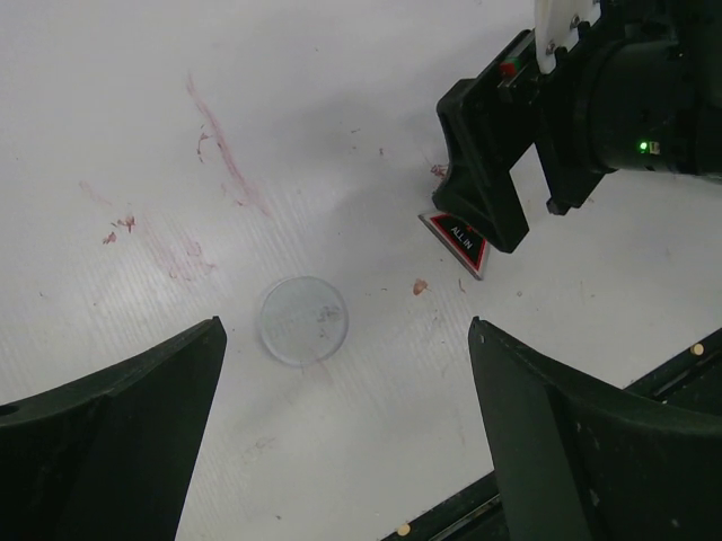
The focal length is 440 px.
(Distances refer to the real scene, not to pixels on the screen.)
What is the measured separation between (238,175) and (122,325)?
127 millimetres

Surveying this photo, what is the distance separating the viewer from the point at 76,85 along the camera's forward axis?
0.948 feet

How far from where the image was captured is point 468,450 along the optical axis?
1.124ft

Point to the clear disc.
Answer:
(304, 321)

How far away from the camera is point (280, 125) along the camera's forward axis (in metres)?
0.318

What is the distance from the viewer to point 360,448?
0.323 metres

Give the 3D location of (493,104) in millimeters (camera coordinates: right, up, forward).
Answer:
(60, 80, 204)

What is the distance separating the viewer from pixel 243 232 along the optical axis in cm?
31.0

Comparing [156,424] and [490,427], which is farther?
[490,427]

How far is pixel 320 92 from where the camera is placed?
326mm

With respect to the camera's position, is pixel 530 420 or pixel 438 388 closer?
pixel 530 420

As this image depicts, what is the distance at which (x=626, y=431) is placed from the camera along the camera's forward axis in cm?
6.1

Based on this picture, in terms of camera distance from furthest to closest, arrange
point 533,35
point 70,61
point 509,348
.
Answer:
point 70,61 > point 533,35 > point 509,348

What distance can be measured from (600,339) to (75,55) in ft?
1.473

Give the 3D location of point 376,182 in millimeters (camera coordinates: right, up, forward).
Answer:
(9, 71, 333)

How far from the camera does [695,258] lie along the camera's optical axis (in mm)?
399

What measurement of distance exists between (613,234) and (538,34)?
0.805 ft

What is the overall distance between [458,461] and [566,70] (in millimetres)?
277
